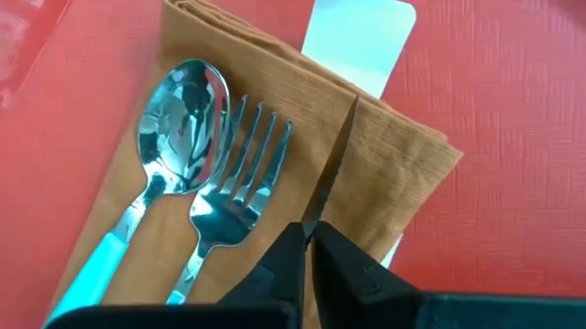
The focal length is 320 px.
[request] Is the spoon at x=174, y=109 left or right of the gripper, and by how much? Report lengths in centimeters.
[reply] Probably 5.0 cm to the left.
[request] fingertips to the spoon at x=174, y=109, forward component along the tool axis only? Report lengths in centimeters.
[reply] Around 3.3 cm to go.
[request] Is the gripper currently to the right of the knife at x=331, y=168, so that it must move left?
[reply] No
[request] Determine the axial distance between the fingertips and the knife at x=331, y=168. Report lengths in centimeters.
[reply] About 1.6 cm along the axis.
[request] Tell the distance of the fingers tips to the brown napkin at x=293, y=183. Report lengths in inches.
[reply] I'd put it at 0.9 in.
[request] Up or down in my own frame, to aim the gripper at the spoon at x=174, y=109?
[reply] Shift up.
